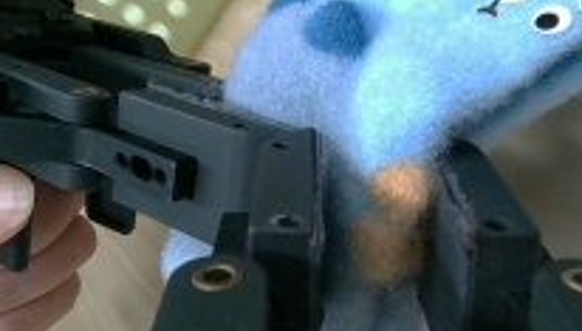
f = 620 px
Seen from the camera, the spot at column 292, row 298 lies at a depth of 7.2 centimetres.
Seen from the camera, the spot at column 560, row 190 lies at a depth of 15.1 centimetres.
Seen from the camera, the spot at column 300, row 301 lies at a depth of 7.2 centimetres.
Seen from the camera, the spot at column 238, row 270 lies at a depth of 6.8 centimetres.
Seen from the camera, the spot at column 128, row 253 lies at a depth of 27.2 centimetres.
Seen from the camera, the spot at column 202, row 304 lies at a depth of 6.3 centimetres.
